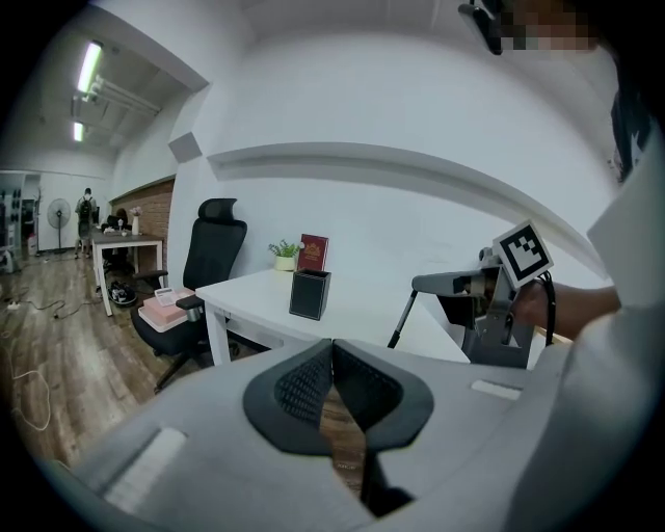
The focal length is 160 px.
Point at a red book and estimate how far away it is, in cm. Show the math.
Location: (312, 251)
Endpoints: (299, 251), (325, 255)
Size in the image = √((325 − 299)² + (255 − 251)²) = 26 px
Actual size ≈ 15.3 cm
Distance = focal length × actual size ÷ size in the image = 160 × 15.3 ÷ 26 = 94.2 cm
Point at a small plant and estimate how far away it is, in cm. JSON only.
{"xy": [282, 249], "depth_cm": 89.9}
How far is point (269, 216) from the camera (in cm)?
97.3
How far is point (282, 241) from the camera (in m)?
0.90
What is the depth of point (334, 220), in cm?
90.5
